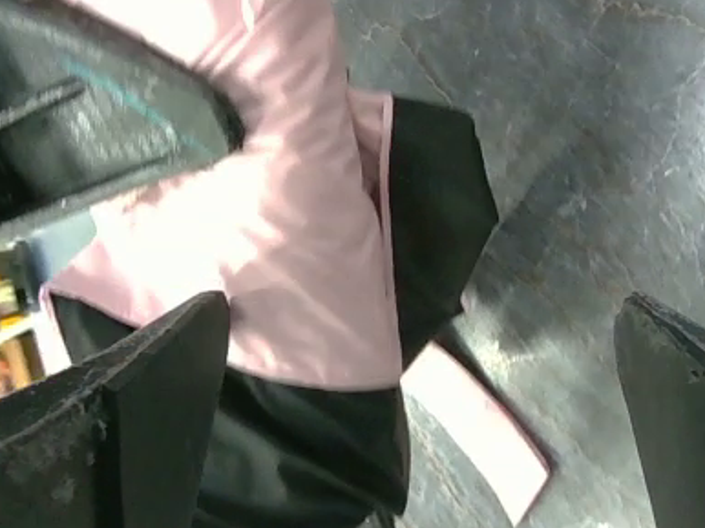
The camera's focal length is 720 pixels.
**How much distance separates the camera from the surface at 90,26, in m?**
0.144

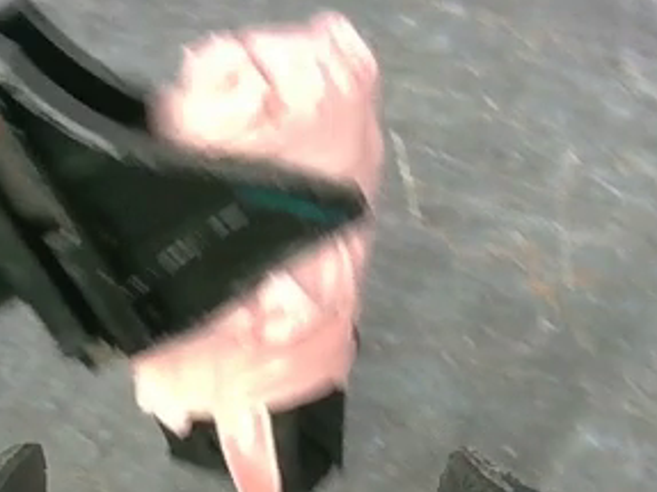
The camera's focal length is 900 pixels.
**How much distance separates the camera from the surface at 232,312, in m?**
0.284

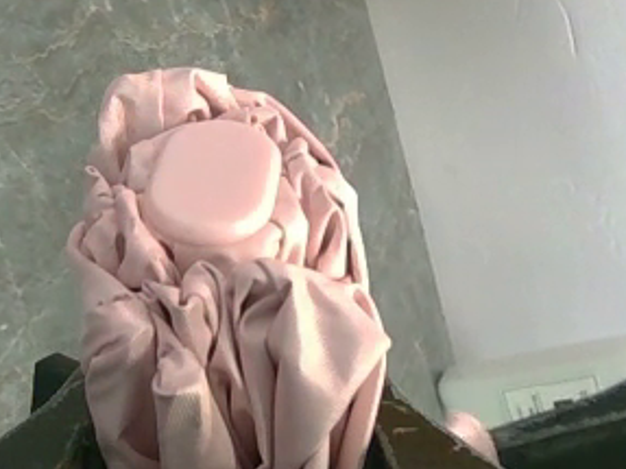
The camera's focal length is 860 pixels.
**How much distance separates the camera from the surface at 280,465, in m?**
0.089

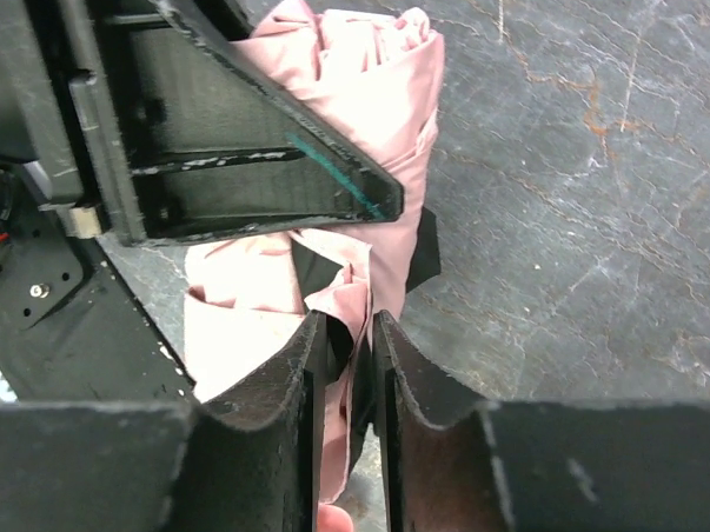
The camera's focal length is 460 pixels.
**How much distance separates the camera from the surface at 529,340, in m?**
0.271

